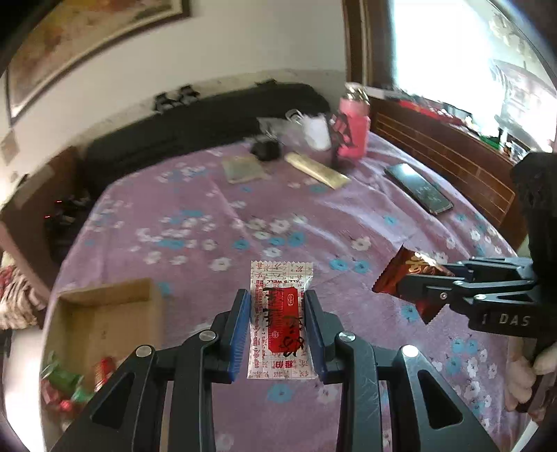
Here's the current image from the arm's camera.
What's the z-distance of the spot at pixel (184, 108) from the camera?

1111 mm

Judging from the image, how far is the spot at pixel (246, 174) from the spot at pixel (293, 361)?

400 mm

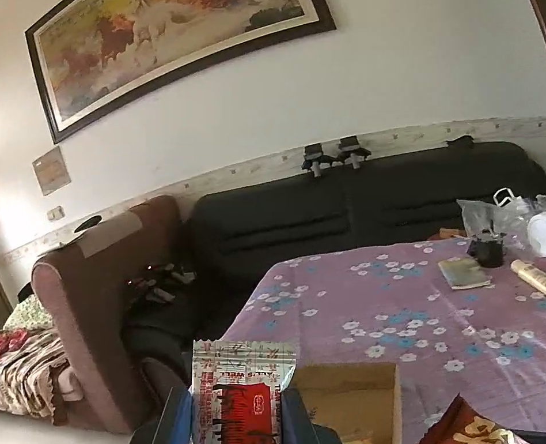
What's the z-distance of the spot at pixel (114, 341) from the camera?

1300 mm

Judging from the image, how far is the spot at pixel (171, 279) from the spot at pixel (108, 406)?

647 mm

